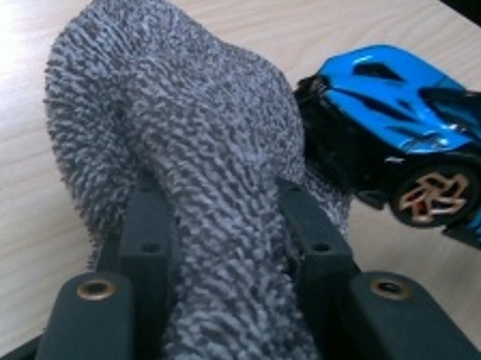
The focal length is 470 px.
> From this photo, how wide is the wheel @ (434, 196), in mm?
approximately 22 millimeters
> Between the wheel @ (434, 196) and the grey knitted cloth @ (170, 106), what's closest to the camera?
the grey knitted cloth
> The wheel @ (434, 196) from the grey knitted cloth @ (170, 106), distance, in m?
approximately 0.077 meters
